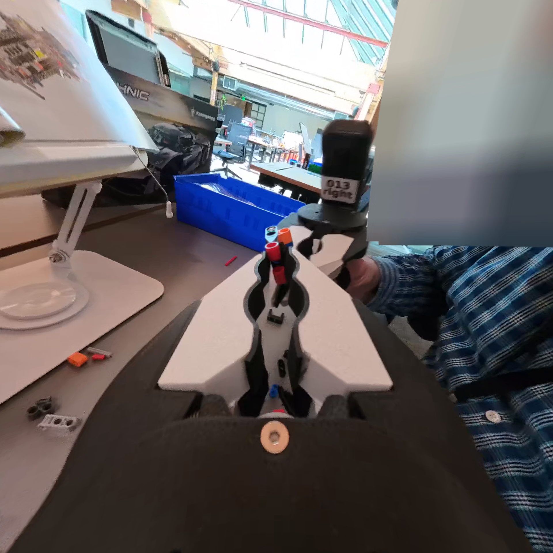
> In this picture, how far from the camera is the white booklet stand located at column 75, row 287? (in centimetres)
Somewhere near 29.2 centimetres.
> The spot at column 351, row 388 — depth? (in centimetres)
Its depth is about 6.2 centimetres.
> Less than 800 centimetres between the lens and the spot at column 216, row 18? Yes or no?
Yes
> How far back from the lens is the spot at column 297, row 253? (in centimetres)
12.5 centimetres or so.
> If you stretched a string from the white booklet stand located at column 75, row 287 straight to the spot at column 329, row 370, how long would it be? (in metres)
Looks like 0.351 metres.
